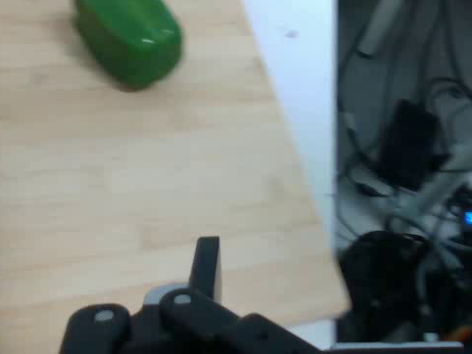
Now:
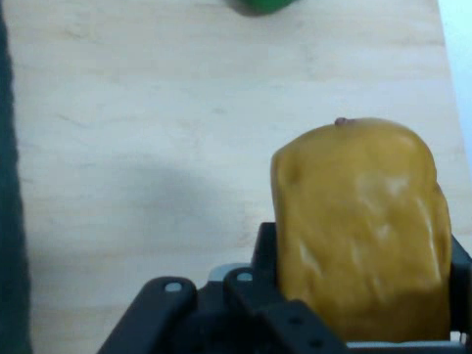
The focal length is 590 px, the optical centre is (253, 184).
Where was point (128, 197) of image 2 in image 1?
[49, 224]
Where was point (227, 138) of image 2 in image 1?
[121, 176]
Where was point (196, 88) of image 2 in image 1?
[93, 144]
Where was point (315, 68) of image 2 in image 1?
[182, 123]
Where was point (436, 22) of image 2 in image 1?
[267, 84]
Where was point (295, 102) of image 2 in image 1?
[170, 146]
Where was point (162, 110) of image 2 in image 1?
[69, 161]
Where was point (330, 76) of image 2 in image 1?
[194, 127]
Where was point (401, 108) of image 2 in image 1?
[250, 143]
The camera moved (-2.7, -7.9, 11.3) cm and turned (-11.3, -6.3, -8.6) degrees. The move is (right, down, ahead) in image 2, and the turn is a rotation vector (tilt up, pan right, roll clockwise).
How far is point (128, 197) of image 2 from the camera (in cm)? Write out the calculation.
In image 1: (49, 224)
Lens distortion: small
Without the rotation = (49, 224) rotated by (11.3, 6.3, 8.6) degrees = (122, 82)
Disparity in y = 82 - 197 = -115 px
Pixels from centre = 82 - 184 = -102 px
Depth = (focal length * move down - pixels from centre * move ahead) / disparity = (590 * (-7.9) - (-102) * 11.3) / (-115) = (-4661 - (-1152.6)) / (-115) = -3508.4 / (-115) = 30.5 cm
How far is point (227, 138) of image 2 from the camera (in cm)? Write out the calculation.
In image 1: (121, 176)
Lens distortion: small
Without the rotation = (121, 176) rotated by (11.3, 6.3, 8.6) degrees = (197, 44)
Disparity in y = 44 - 138 = -94 px
Pixels from centre = 44 - 184 = -140 px
Depth = (focal length * move down - pixels from centre * move ahead) / disparity = (590 * (-7.9) - (-140) * 11.3) / (-94) = (-4661 - (-1582)) / (-94) = -3079 / (-94) = 32.8 cm
